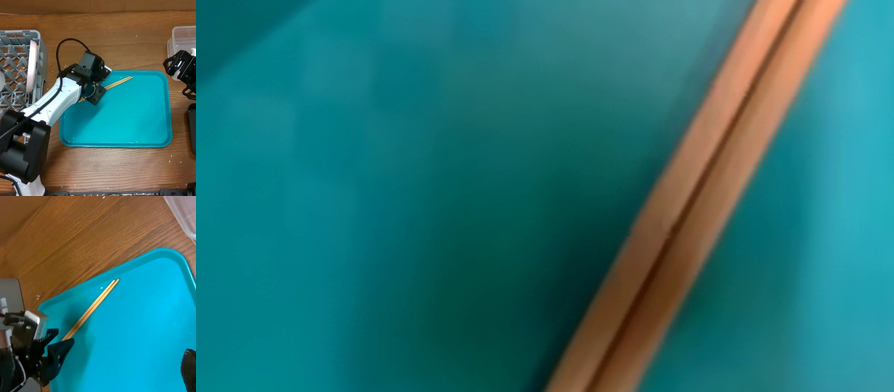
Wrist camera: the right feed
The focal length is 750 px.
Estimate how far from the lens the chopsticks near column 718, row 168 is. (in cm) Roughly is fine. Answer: It's about 13 cm away.
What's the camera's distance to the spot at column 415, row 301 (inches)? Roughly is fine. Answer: Around 6 in.
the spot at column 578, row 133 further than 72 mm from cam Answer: Yes
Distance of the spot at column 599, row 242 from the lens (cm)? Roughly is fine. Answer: 14 cm, roughly.
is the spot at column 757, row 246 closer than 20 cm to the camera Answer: Yes
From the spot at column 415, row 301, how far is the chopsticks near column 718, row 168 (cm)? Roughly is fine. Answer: My estimate is 6 cm.
